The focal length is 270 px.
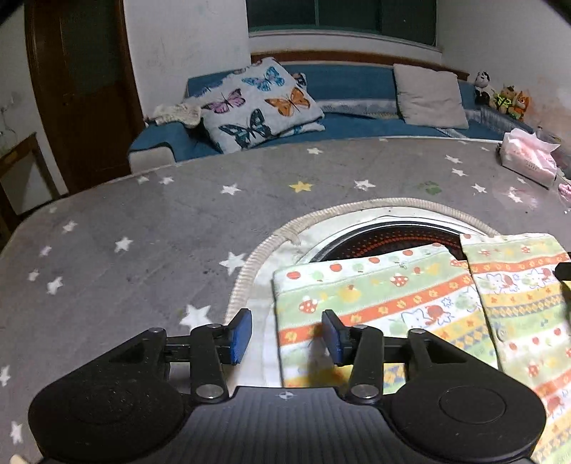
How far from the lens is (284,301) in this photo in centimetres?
18.9

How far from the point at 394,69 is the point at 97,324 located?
1.985 metres

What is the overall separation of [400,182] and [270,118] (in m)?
1.070

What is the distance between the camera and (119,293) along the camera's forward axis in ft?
0.646

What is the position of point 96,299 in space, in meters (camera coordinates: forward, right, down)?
(0.192, -0.172, 0.044)

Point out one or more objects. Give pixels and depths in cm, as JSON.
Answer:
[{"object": "blue sofa", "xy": [356, 104], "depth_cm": 152.2}, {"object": "small striped garment", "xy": [410, 307], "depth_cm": 17.7}]

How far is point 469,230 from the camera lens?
23.5 cm

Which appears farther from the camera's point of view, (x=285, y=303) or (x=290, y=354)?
(x=285, y=303)

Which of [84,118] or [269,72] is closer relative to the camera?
[269,72]

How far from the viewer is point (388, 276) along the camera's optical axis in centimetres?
19.9

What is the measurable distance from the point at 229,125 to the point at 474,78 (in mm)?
2286

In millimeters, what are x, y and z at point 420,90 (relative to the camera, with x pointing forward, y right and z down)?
(1403, 901, -1089)

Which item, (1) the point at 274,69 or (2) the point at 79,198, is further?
(1) the point at 274,69

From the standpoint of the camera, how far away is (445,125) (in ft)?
4.849

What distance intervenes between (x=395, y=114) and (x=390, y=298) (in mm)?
1864

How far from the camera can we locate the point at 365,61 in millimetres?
1655

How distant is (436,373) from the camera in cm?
6.2

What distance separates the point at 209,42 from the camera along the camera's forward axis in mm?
1234
